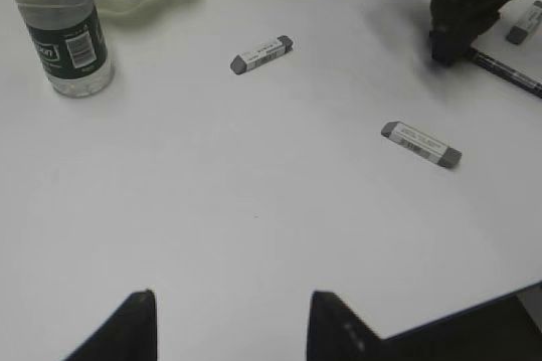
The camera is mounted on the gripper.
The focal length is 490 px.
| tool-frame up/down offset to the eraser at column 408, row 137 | down by 0.032 metres |
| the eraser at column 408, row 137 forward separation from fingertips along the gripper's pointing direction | 0.306 metres |
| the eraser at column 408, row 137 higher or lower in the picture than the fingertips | higher |
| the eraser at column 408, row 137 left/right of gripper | right |
